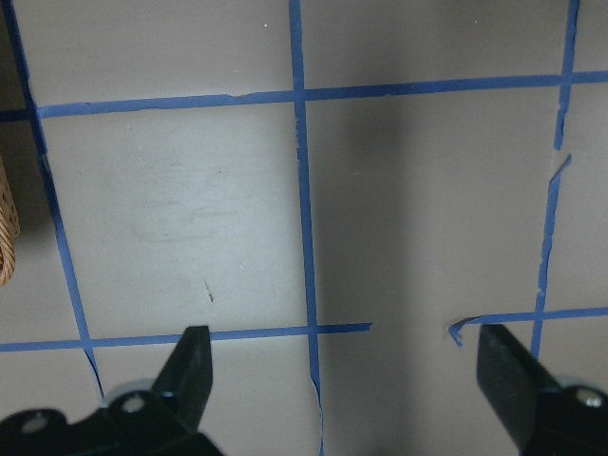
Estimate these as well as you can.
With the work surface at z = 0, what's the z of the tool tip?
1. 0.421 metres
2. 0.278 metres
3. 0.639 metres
2.
